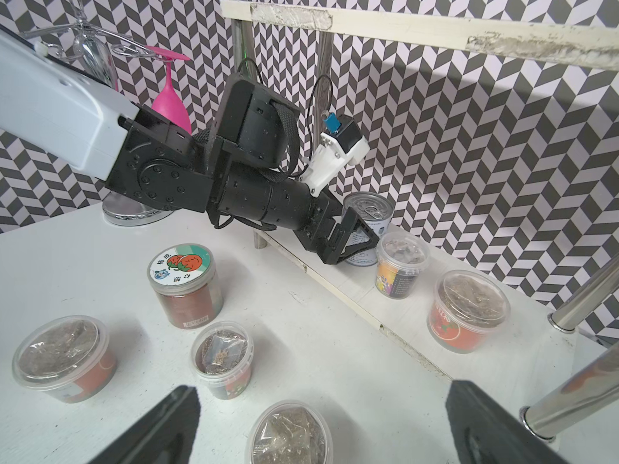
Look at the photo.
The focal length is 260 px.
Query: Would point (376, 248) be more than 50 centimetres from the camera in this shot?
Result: no
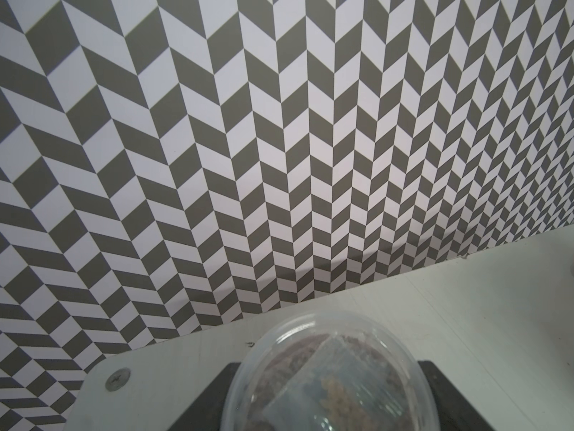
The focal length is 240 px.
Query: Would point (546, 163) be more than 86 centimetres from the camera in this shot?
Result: no
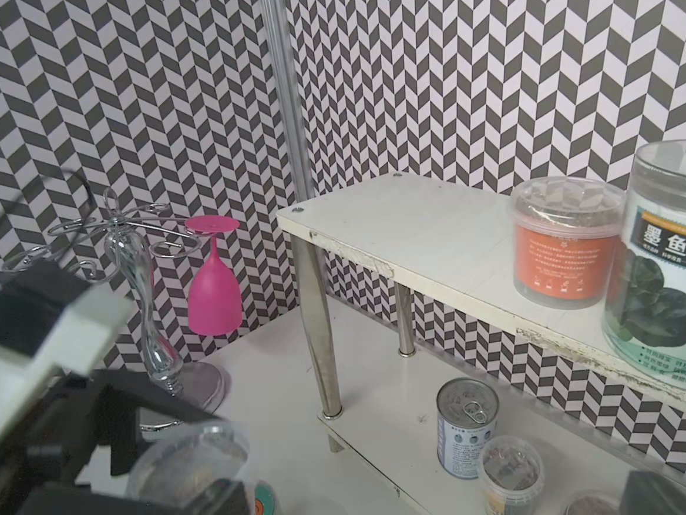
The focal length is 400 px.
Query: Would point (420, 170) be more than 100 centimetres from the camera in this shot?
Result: no
